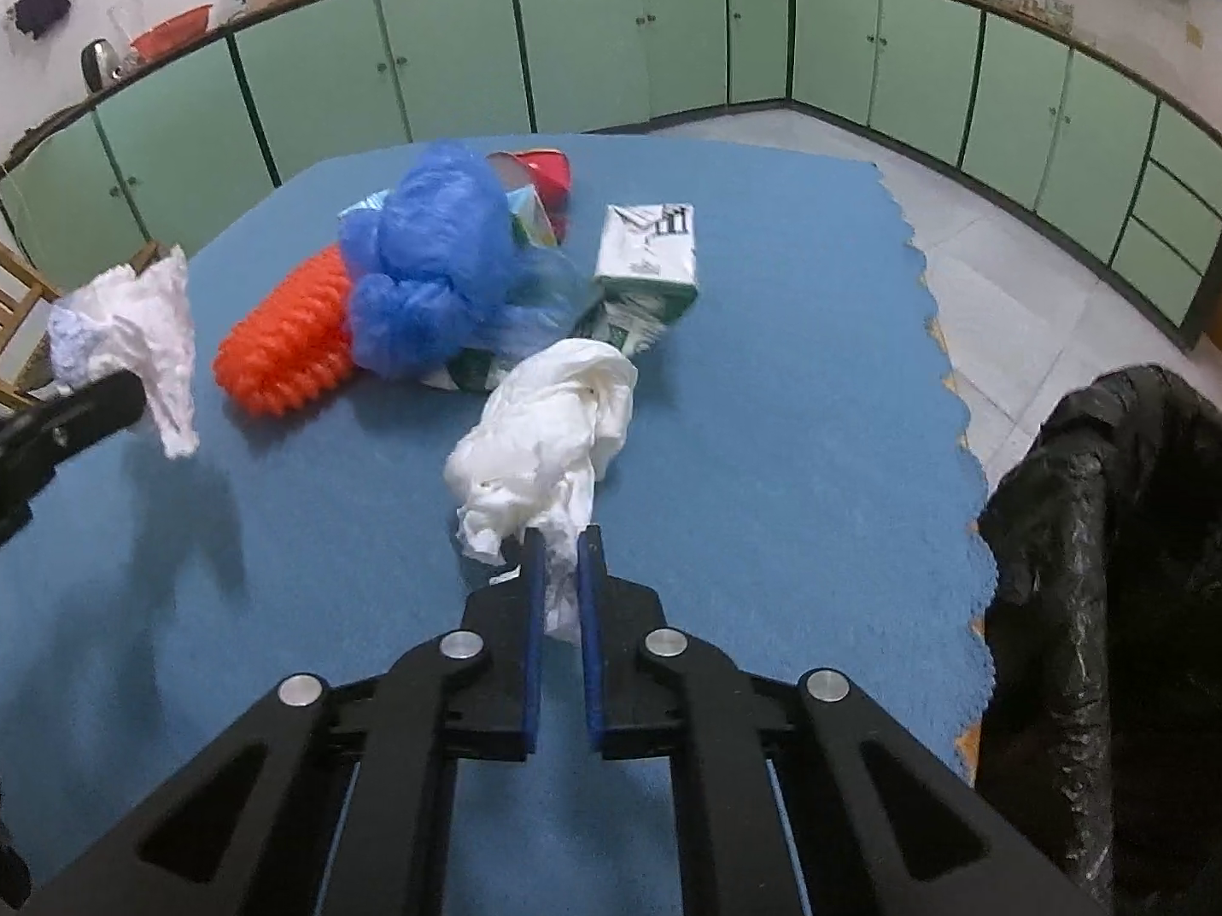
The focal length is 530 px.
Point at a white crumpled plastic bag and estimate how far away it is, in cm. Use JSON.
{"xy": [550, 424], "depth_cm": 14.5}
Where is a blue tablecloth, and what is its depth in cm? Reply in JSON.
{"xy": [774, 424], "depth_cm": 18.4}
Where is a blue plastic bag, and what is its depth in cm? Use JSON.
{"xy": [432, 261], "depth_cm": 17.5}
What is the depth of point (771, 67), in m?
1.897
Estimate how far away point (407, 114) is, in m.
1.403
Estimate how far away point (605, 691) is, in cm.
6.9
